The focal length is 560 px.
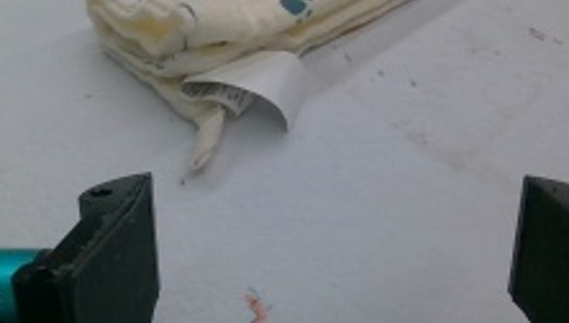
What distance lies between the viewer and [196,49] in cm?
19.7

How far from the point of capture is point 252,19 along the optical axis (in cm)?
20.5

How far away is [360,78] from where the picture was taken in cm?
23.3

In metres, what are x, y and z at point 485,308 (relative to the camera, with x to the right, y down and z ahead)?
(0.060, 0.044, 0.164)

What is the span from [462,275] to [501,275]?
1.2 cm

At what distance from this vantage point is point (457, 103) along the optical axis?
8.88 inches

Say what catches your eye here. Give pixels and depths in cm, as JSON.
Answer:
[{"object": "white tag", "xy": [260, 85], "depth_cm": 20.1}, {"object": "small reddish fleck", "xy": [252, 308], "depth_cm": 16.0}]

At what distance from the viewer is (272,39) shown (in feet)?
0.703

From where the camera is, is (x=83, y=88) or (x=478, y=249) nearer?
(x=478, y=249)

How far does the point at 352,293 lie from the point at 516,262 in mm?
68

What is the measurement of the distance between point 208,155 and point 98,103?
53 millimetres

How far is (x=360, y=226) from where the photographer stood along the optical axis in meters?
0.182

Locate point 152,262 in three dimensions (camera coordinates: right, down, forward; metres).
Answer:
(-0.024, 0.018, 0.099)

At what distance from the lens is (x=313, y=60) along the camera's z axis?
0.240 meters

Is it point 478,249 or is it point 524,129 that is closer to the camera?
point 478,249

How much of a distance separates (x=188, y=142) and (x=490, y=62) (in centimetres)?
13.7

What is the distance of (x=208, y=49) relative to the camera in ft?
0.654

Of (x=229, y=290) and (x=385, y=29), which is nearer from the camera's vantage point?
(x=229, y=290)
